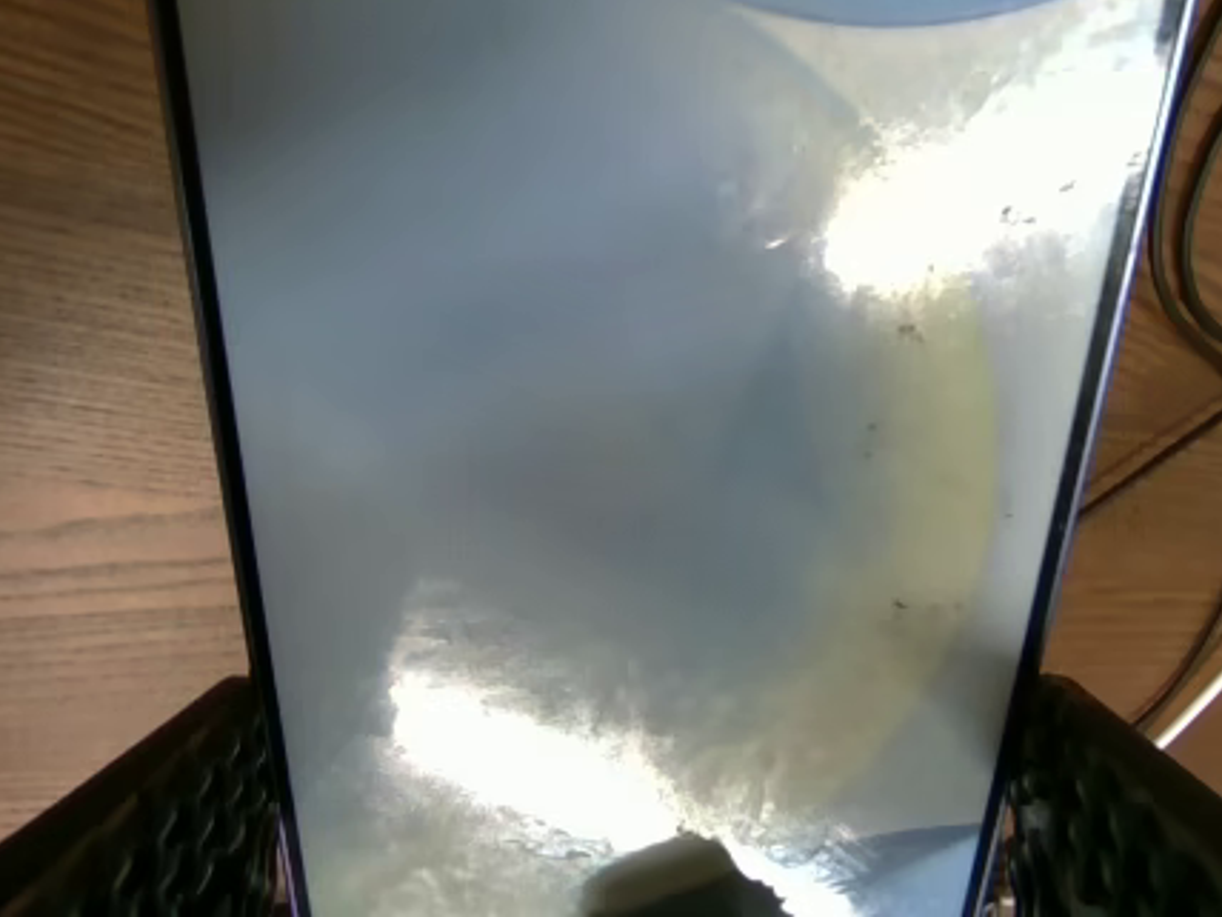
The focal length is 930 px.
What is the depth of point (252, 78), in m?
0.07
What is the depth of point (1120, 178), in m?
0.08
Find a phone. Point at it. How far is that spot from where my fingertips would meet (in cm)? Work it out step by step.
Where the fingertips would meet: at (598, 733), depth ≈ 9.5 cm
Phone: at (666, 169), depth ≈ 7.7 cm
Forward = object depth − fingertip depth = 7.7 − 9.5 = -1.8 cm
Right of the fingertips ≈ 0.6 cm
Down from the fingertips ≈ -5.3 cm
Total distance = √(forward² + right² + down²) = √((-1.8)² + 0.6² + (-5.3)²) = 5.6 cm
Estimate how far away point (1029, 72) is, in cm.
7.7
